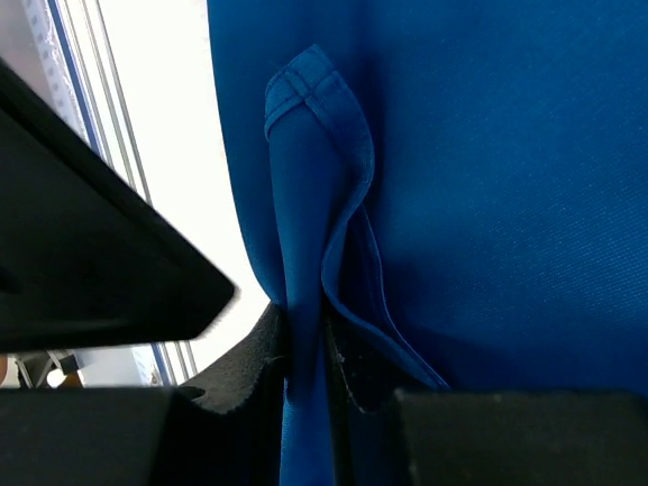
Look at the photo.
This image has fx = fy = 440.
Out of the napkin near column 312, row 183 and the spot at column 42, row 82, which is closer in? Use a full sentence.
Depth-wise, of the napkin near column 312, row 183 and the spot at column 42, row 82, the nearer is the napkin near column 312, row 183.
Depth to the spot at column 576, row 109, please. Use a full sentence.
The camera sees the spot at column 576, row 109 at a depth of 3.3 inches.
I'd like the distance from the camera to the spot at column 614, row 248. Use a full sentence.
From where the picture was taken, the spot at column 614, row 248 is about 3.3 inches away.
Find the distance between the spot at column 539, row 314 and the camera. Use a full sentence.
The camera's distance to the spot at column 539, row 314 comes out to 3.9 inches.
